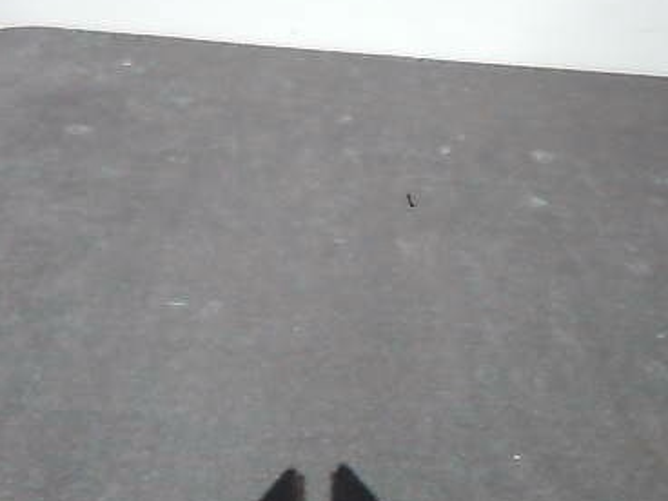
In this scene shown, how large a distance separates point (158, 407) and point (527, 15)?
518mm

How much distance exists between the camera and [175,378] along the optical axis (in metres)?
0.321

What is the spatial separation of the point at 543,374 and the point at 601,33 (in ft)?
1.476

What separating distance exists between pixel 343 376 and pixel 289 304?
55 millimetres

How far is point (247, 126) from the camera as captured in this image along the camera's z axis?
556 mm

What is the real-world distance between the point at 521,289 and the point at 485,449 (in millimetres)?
120

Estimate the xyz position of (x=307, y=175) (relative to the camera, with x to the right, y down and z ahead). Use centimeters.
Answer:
(-1.6, -4.5, 49.5)

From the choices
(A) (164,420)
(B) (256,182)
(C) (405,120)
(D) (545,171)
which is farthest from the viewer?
(C) (405,120)

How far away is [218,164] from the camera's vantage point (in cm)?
49.7

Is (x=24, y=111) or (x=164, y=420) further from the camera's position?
(x=24, y=111)

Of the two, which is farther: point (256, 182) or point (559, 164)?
point (559, 164)

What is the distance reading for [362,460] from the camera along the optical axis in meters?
0.291

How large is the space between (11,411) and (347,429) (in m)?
0.123

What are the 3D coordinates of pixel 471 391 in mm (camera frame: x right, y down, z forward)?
(55, 57, 331)

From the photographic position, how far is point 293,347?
13.58 inches

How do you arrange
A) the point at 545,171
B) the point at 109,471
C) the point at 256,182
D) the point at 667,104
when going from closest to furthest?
the point at 109,471 → the point at 256,182 → the point at 545,171 → the point at 667,104

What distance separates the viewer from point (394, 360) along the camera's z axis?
34.4 cm

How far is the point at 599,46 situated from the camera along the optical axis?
2.332 feet

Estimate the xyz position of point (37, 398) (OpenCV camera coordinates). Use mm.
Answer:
(-111, 55, 304)

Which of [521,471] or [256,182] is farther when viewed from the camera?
[256,182]

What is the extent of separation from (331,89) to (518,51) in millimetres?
184

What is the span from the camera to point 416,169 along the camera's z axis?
1.693ft

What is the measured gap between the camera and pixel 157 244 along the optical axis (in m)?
0.411
